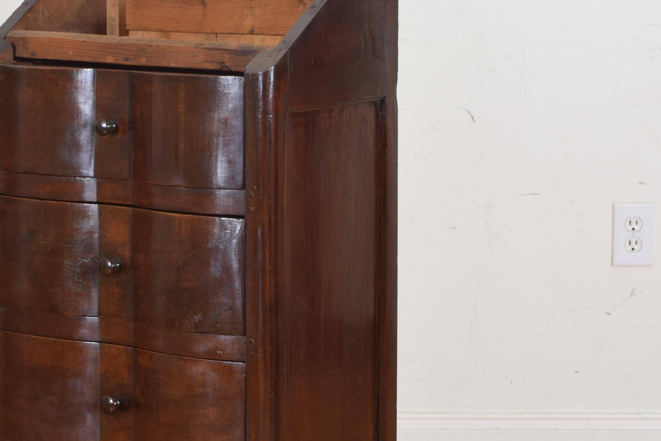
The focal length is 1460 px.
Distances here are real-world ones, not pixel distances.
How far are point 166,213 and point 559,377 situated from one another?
44.0 inches

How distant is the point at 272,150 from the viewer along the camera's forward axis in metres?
1.92

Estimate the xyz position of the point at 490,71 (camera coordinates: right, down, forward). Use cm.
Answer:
(29, -28, 274)

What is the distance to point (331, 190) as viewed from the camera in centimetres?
204

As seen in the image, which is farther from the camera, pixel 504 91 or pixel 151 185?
pixel 504 91

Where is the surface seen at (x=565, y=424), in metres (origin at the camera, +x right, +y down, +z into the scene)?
(0.44, 0.39, 2.83)

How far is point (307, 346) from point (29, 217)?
1.42 feet

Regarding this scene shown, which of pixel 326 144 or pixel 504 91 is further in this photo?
pixel 504 91

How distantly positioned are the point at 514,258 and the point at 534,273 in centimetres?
5

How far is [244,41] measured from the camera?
2191mm

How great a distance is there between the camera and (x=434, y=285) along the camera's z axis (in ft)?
9.16

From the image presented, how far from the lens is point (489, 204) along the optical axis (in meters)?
2.78

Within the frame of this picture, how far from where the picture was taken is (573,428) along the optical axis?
283 cm

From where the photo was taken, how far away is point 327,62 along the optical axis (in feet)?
6.53

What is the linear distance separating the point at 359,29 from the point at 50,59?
43 centimetres

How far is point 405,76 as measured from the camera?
272 centimetres

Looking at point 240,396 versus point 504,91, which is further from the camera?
point 504,91

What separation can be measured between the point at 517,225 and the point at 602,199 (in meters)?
0.16

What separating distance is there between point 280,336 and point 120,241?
260mm

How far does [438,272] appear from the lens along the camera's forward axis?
2.79m

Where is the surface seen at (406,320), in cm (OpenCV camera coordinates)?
(14, 19, 280)
